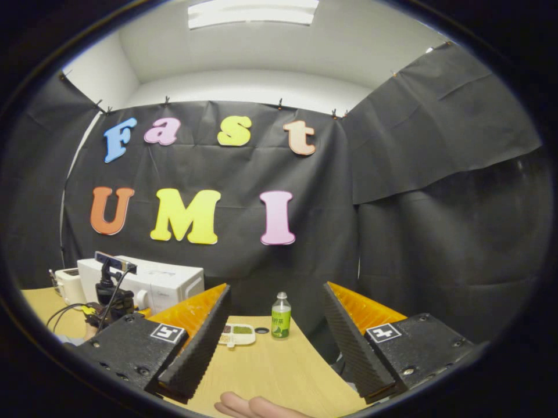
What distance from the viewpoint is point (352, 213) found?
93.1 centimetres

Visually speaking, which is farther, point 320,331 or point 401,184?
point 320,331

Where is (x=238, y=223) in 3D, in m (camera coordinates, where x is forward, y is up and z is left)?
(0.863, -0.077, 0.192)

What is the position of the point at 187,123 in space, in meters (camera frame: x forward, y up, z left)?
(0.889, 0.580, 0.534)

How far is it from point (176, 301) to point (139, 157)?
88.9cm

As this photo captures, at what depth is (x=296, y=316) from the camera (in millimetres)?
799

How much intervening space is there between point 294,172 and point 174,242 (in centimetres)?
73.4

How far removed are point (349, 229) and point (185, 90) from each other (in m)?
1.646

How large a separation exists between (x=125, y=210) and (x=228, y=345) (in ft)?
2.854

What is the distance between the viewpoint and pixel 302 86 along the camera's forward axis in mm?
1384

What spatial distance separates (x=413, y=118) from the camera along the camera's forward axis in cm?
56.9

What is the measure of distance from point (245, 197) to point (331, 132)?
0.689 m

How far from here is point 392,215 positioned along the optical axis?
0.714m

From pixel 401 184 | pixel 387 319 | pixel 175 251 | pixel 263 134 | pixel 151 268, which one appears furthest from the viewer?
pixel 263 134

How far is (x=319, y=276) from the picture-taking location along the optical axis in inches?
33.73

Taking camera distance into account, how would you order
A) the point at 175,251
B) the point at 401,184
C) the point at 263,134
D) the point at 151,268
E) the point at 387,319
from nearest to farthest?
the point at 387,319 → the point at 151,268 → the point at 401,184 → the point at 175,251 → the point at 263,134

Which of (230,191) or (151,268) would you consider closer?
(151,268)

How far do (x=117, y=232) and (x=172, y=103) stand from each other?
0.947 meters

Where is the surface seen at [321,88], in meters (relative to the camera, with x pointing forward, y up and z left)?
(1.433, 1.353, -0.431)

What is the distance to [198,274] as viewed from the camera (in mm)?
614

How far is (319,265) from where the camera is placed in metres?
0.872

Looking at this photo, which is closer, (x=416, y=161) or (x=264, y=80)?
(x=416, y=161)

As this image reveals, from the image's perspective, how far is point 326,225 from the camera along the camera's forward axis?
3.005 feet
